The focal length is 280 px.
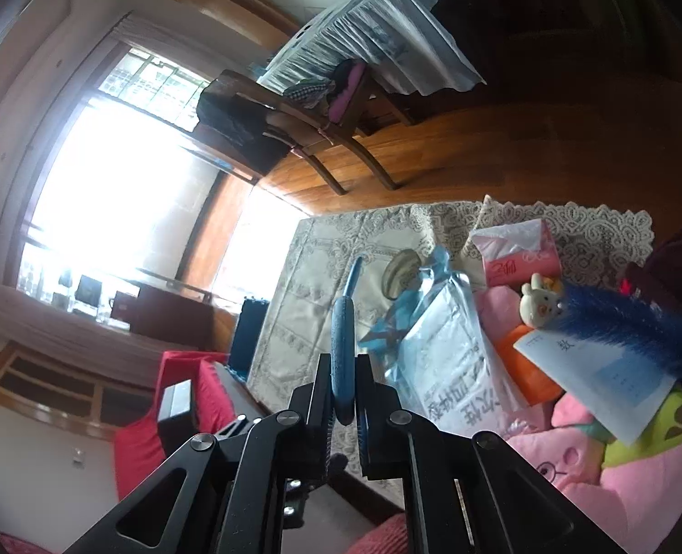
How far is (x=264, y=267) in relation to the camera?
2031 millimetres

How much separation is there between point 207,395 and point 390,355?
1.092 meters

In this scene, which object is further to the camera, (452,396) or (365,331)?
(365,331)

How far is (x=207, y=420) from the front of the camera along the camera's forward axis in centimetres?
108.4

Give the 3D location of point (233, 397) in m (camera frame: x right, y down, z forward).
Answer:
(-0.483, 0.533, 1.110)

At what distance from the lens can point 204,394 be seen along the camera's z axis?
3.936 ft

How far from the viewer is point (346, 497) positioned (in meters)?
0.667

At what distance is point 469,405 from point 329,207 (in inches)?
58.89

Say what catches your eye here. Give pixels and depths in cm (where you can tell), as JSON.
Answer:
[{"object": "blue feather", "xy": [633, 329]}, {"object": "pink tissue pack", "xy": [519, 256], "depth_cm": 33.3}]

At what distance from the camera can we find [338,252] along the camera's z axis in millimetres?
700

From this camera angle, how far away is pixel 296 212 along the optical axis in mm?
1960

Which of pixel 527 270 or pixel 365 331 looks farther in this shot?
pixel 365 331

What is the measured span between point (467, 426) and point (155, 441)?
1601 mm

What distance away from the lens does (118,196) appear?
279.8 centimetres

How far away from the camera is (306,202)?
1.893 metres

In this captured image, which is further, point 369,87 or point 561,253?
point 369,87

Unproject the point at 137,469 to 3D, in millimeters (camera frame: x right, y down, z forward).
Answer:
(-1010, 928, 859)

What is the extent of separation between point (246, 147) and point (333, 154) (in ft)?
2.835
